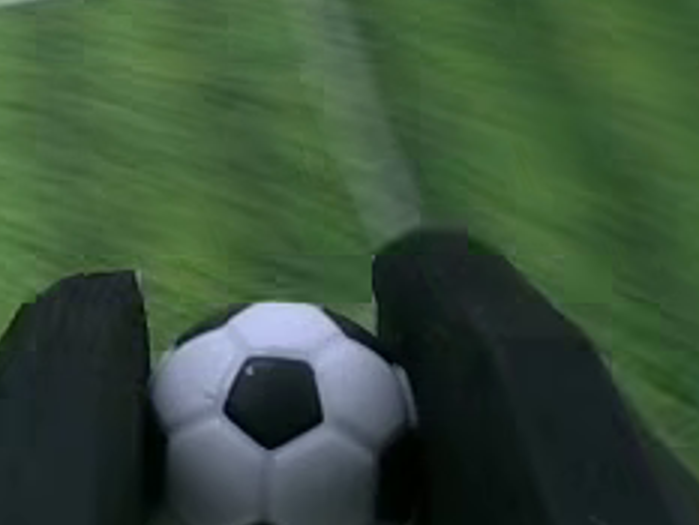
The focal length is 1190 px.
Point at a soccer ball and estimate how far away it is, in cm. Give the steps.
Pixel: (280, 451)
Edges: (163, 454), (391, 454)
Apparent span = 391 - 163 = 228 px
Real span ~ 1.6 cm
Distance from the camera = focal length * real span / apparent span = 1190 * 1.6 / 228 = 8.4 cm
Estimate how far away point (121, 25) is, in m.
0.189
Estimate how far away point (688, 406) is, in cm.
15.3
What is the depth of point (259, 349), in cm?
8.7
